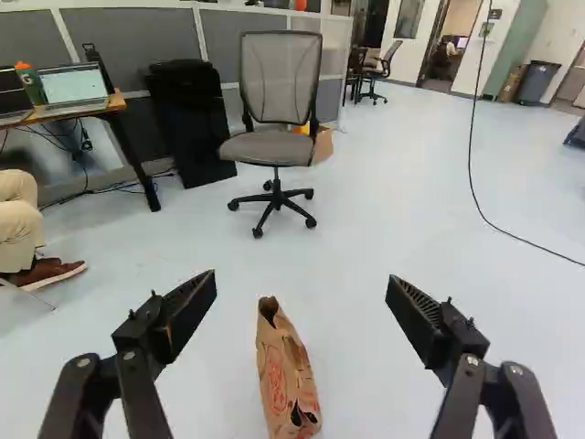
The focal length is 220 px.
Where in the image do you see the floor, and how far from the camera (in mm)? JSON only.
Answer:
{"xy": [366, 238], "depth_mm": 1426}

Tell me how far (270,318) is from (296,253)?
605 millimetres

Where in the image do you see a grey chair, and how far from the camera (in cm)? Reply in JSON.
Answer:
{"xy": [275, 141], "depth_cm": 108.1}

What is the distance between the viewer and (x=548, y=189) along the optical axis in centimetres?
195.2

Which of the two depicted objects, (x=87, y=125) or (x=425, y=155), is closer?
(x=87, y=125)

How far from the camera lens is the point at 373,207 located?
1.688 metres

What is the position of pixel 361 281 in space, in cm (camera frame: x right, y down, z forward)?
(32.8, 28.5, 118.2)

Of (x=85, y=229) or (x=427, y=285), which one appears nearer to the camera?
(x=427, y=285)

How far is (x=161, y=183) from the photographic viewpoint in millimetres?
1905

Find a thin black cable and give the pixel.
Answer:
(469,169)

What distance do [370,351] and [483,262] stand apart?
0.931 meters

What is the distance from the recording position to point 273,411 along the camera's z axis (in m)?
0.659

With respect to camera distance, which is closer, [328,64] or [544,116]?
[328,64]

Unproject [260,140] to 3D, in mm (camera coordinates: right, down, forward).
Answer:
(-197, -434, 1071)

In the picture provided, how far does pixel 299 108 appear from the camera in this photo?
44.08 inches

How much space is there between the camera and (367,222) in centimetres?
154.5

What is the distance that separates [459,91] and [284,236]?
708.0cm

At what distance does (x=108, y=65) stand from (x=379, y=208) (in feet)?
6.341

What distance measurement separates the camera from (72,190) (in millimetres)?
1740

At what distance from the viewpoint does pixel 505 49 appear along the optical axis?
15.973ft
